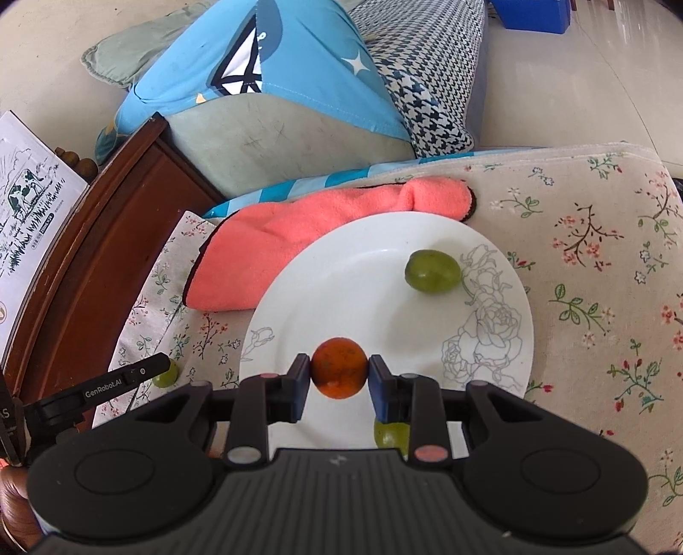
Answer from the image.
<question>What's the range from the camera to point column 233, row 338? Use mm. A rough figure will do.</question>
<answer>283 mm</answer>
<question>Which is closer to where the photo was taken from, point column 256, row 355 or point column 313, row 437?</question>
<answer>point column 313, row 437</answer>
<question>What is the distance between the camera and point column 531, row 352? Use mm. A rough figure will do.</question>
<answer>142 mm</answer>
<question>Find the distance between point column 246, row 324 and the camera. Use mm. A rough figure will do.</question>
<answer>284 mm</answer>
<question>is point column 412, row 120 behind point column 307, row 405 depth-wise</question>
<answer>yes</answer>
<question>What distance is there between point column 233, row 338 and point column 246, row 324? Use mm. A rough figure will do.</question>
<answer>18 mm</answer>
